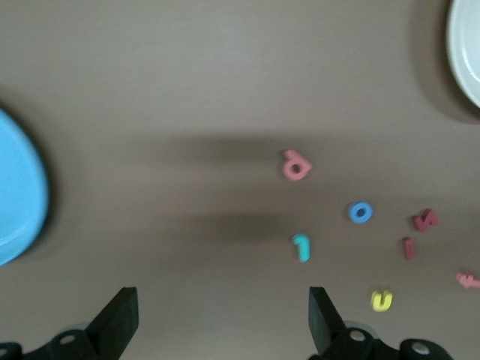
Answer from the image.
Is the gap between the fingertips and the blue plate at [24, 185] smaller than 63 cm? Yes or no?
yes
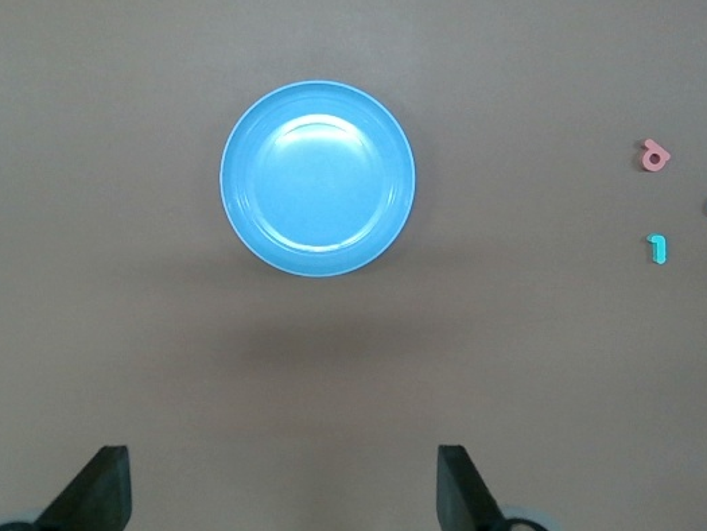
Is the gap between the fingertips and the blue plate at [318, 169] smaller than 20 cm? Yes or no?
no
